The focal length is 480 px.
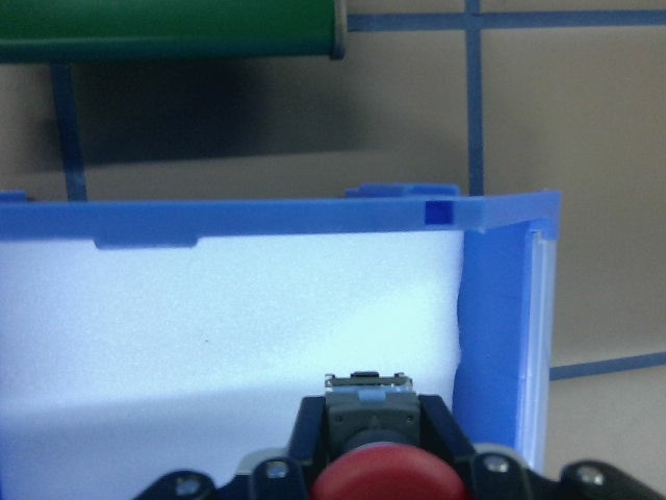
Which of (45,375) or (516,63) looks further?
(516,63)

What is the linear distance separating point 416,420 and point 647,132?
0.284m

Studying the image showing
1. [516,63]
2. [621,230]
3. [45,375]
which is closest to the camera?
[45,375]

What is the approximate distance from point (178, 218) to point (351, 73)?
0.176 m

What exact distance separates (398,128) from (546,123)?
3.85 inches

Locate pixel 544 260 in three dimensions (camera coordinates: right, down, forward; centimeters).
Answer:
(10.9, 0.5, 25.1)

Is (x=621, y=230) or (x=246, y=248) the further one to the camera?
(x=621, y=230)

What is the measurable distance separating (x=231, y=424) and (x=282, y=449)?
0.169 meters

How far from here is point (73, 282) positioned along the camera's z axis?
10.11 inches

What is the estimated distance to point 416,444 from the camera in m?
0.141

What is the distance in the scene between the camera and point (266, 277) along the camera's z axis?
0.273m

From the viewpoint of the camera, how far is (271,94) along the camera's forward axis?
0.914ft

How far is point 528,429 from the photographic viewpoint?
0.859 ft

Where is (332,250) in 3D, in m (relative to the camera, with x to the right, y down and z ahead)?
(-0.001, -0.001, 0.277)

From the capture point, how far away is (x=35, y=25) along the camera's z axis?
19.3 cm

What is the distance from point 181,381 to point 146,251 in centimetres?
7.6

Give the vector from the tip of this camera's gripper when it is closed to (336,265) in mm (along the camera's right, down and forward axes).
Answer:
(-11, -50, 118)

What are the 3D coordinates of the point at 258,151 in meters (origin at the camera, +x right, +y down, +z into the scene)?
(-0.044, -0.058, 0.282)

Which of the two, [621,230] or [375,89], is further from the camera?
[621,230]

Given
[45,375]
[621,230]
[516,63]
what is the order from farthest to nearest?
[621,230] → [516,63] → [45,375]

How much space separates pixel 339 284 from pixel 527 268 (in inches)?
4.00

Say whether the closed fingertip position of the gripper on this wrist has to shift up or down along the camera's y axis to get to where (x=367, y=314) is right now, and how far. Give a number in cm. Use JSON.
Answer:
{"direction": "up", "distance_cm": 2.1}

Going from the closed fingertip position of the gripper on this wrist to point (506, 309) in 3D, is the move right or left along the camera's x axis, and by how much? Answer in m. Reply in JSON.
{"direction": "right", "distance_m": 0.081}

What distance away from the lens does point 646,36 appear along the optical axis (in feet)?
1.011

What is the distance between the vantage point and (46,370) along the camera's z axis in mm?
260

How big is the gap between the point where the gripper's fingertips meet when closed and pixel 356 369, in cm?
12.9

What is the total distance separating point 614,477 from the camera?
10.4 centimetres
